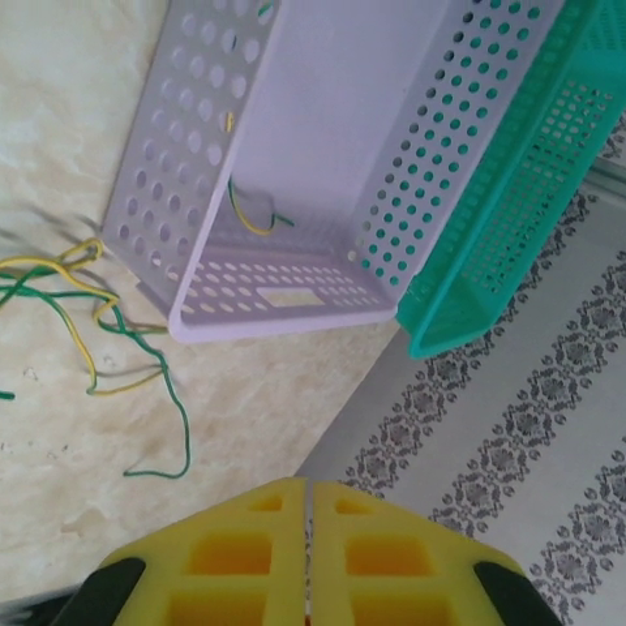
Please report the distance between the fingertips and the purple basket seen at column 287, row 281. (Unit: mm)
282 millimeters.

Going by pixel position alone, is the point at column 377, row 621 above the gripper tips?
No.

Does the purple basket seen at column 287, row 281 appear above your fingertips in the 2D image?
Yes.

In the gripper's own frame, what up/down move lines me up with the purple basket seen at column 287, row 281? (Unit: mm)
66 millimeters down.

